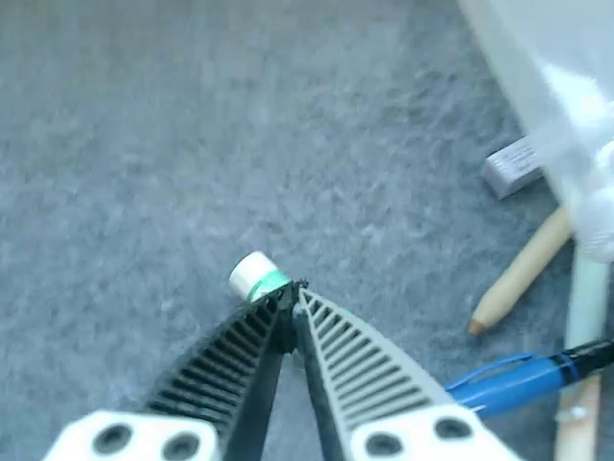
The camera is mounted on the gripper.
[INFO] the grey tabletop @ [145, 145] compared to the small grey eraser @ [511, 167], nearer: The small grey eraser.
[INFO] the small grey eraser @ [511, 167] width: 0.026 metres.
